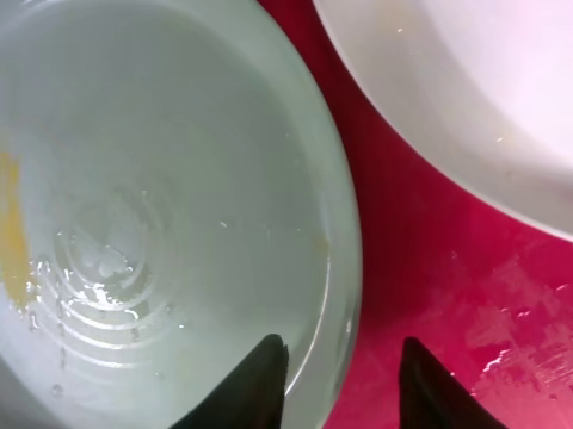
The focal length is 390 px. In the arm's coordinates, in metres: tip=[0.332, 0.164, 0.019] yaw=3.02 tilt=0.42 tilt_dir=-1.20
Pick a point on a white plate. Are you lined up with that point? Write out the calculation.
White plate: pixel (553, 95)
Where the gripper would land: (353, 325)
Offset right in the image ≈ 0.053 m
Offset up in the image ≈ 0.065 m
Image right, in the arm's axes = (cos(yaw), sin(yaw)) = (cos(3.02), sin(3.02)) = (-0.993, 0.121)
Image up, in the arm's axes = (-sin(yaw), cos(yaw)) = (-0.121, -0.993)
Move = offset right * image right + offset up * image up = 0.053 * (-0.993, 0.121) + 0.065 * (-0.121, -0.993) = (-0.060, -0.058) m
New position = tip + move = (0.332, 0.164) + (-0.060, -0.058) = (0.272, 0.106) m
Distance to move = sqrt((-0.060)^2 + (-0.058)^2) = 0.083 m
Lined up (within 0.02 m)? 0.083 >= 0.02, so no
